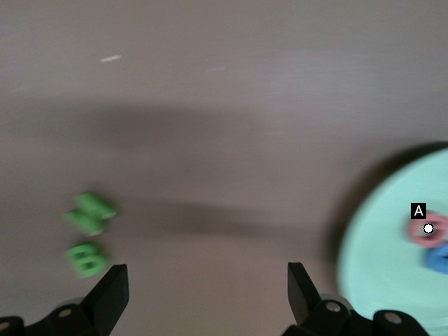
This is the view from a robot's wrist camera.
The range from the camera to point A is 236 mm.
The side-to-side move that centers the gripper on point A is 190 mm right.
